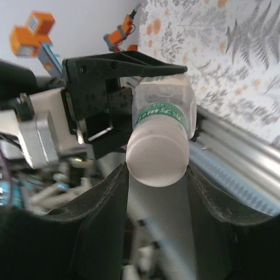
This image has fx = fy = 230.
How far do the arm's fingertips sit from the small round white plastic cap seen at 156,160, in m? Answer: 0.012 m
